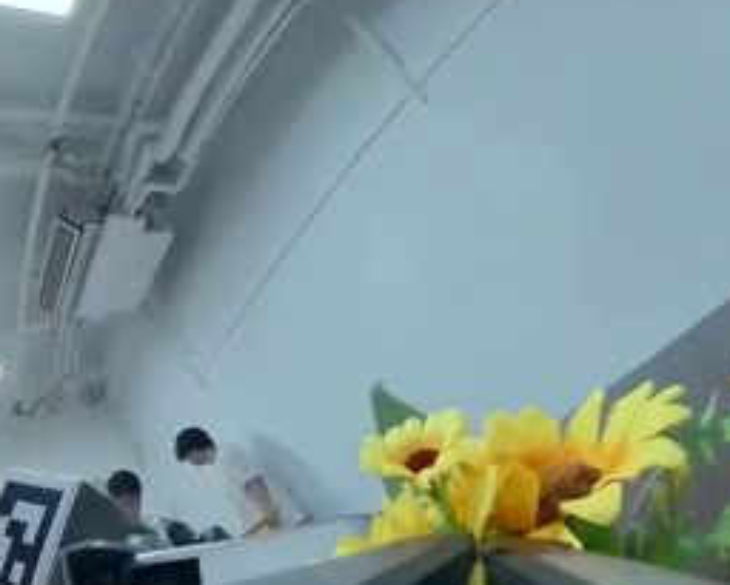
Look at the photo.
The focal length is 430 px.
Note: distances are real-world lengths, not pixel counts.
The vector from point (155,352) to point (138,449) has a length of 1.31 m.
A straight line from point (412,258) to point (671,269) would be 1.14 m long.
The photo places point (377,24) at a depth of 1.95 m.
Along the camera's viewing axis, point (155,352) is 3.52 m out.
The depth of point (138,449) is 4.09 m.
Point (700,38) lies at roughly 1.15 m from the camera.
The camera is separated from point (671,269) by 1.35 m.
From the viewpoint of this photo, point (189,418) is 3.39 m away.
